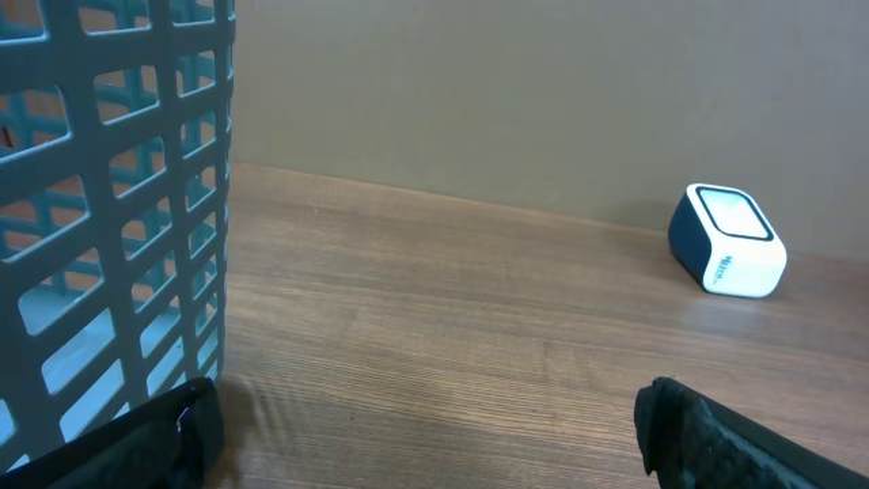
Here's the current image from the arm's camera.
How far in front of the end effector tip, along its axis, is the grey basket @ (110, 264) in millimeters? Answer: 48 mm
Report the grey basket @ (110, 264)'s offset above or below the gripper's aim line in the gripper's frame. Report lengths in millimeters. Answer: up 8 mm
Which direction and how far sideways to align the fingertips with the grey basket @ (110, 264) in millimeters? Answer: left 100 mm
